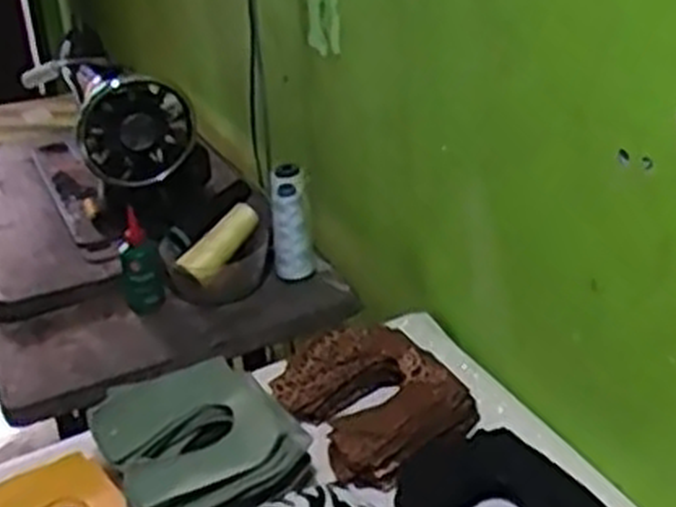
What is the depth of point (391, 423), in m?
0.856
